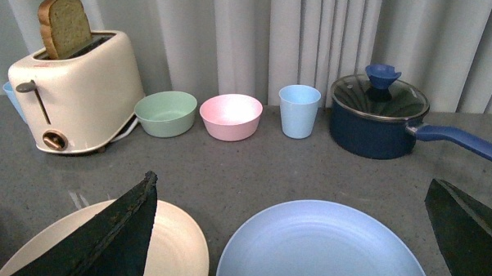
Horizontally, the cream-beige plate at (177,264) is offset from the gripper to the left.
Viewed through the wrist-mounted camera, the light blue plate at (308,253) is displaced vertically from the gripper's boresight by 273 mm down.
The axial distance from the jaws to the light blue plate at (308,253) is 181 mm.
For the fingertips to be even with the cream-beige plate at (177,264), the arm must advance 162 mm.
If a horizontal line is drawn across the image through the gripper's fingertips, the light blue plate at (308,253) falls below it.
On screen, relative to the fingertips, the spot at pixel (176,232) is lower.
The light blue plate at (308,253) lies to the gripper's right.
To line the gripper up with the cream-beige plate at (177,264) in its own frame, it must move 268 mm down.
